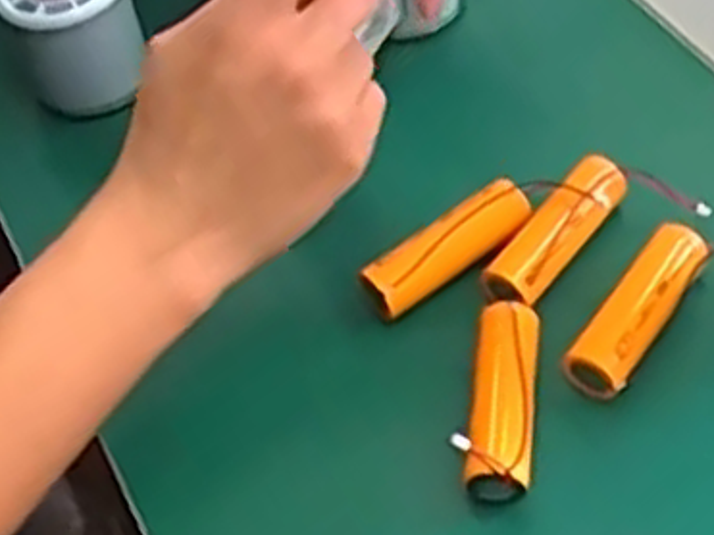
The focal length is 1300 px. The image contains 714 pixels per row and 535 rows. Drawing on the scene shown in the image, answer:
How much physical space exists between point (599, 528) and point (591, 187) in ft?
0.433

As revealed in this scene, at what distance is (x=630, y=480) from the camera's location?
0.444 m

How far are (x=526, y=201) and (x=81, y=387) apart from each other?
18.3cm

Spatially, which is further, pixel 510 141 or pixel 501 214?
pixel 510 141

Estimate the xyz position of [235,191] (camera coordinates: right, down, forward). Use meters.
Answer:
(-0.041, -0.026, 0.442)

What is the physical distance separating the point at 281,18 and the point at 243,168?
0.053 m

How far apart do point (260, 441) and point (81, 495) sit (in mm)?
168

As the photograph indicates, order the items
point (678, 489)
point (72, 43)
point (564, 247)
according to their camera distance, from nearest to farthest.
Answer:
1. point (678, 489)
2. point (564, 247)
3. point (72, 43)

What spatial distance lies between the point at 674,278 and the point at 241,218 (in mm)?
157

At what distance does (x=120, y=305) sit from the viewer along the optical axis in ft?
1.424

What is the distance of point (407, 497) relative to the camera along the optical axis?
455 mm

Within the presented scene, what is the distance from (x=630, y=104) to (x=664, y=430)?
0.657ft

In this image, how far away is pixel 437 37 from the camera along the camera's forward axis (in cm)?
59.8

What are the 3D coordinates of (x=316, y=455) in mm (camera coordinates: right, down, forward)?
(-14, 67, 467)

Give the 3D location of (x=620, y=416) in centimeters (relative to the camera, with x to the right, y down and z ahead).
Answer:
(9.4, 5.3, 45.9)

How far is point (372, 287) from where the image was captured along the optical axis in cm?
48.6

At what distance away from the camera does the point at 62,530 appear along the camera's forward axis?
599mm

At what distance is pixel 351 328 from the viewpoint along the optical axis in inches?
19.31

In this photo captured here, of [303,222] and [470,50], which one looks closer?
[303,222]

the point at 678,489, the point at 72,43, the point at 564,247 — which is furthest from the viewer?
the point at 72,43

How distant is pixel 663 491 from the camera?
0.438m

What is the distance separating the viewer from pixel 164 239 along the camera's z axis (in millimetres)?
441

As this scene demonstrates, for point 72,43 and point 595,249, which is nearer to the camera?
point 595,249
